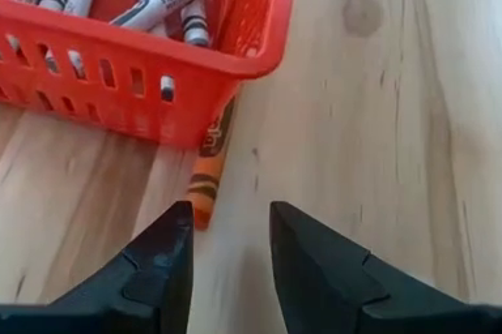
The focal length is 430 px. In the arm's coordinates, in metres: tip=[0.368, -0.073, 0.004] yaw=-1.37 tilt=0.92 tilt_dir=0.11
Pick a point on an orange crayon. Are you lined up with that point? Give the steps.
Orange crayon: at (201, 193)
Going straight down, the gripper lands at: (226, 243)
Gap right in the image ≈ -0.009 m
Gap up in the image ≈ 0.012 m
Image right, in the arm's axes = (cos(yaw), sin(yaw)) = (cos(-1.37), sin(-1.37)) = (0.199, -0.980)
Image up, in the arm's axes = (-sin(yaw), cos(yaw)) = (0.980, 0.199)
Move = gap right × image right + gap up × image up = -0.009 × (0.199, -0.980) + 0.012 × (0.980, 0.199) = (0.010, 0.011) m
Target = tip + move = (0.368, -0.073) + (0.010, 0.011) = (0.378, -0.062) m
Distance to move = √(0.010² + 0.011²) = 0.015 m
Lined up (within 0.02 m)? 0.015 < 0.02, so yes
